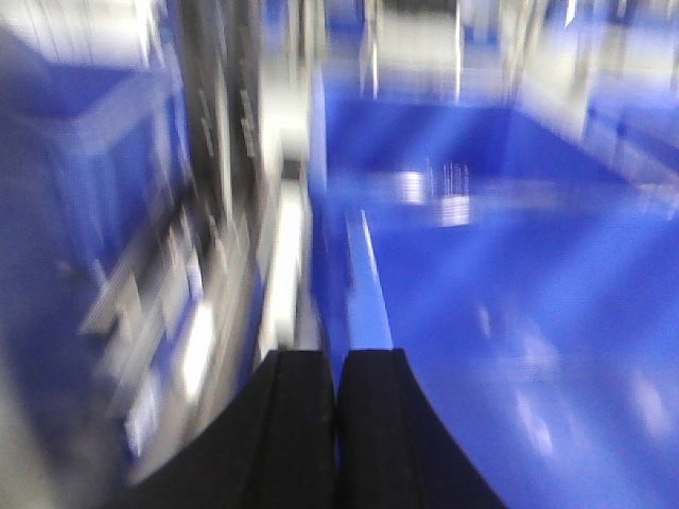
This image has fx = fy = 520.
**Question:** Which is farther from the spot the photo was taken from, the spot at pixel (180, 414) or the spot at pixel (77, 206)? Reply in plain English.
**Answer:** the spot at pixel (77, 206)

**Question:** Tell me how far into the scene the spot at pixel (423, 450) sits, measured from the camera. Report lengths in millimetres. Reply in plain English.
**Answer:** Looks like 81 millimetres.

**Question:** how far between the spot at pixel (209, 107) and the spot at pixel (180, 414)
Report lengths in millimetres. Reply in plain English.
**Answer:** Close to 490 millimetres.

**Question:** Let me check the distance from the spot at pixel (321, 230) to the spot at pixel (551, 436). Report lengths in millimetres. Reply in plain English.
**Answer:** Somewhere around 260 millimetres.

